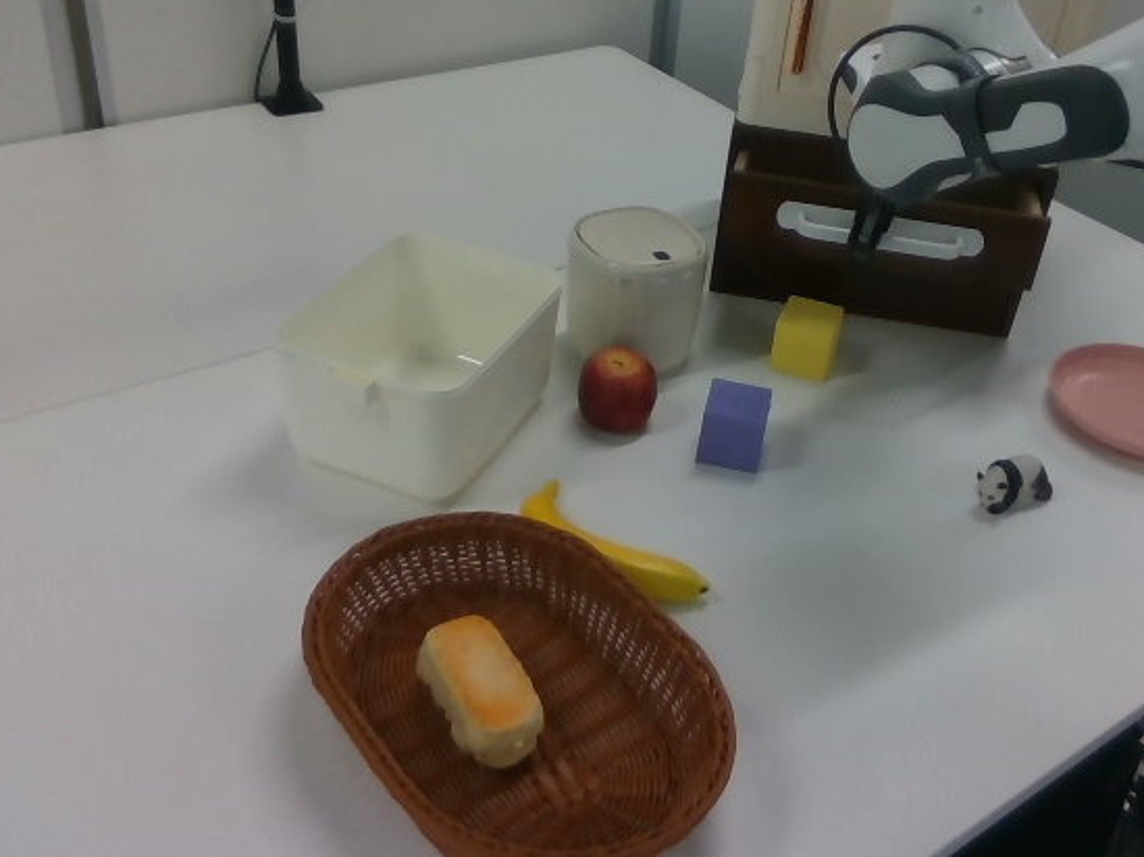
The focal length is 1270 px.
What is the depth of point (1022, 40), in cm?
96.6
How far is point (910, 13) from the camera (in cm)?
99.9
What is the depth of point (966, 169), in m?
0.896
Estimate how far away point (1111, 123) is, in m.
0.789
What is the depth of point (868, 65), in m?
1.112
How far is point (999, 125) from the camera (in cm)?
85.2
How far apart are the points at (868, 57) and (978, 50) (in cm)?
16.3
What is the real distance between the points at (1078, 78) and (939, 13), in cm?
21.0
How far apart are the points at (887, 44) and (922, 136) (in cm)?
15.9
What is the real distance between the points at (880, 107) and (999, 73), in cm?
9.6
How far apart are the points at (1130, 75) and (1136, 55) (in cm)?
1.3
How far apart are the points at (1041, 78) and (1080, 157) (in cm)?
5.7
